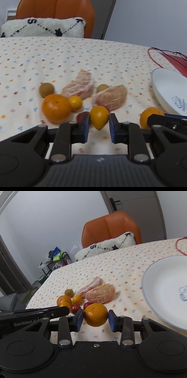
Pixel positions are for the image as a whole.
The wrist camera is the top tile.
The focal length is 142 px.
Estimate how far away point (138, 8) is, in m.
1.351
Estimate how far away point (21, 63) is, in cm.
28.0
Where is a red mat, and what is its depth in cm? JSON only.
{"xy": [174, 59], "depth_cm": 60.6}
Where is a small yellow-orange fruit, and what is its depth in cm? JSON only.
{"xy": [99, 116], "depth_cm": 14.5}
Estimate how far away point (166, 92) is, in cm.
34.3
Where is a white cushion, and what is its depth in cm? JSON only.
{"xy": [43, 29], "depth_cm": 63.8}
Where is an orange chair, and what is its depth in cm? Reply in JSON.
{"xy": [56, 4], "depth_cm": 73.6}
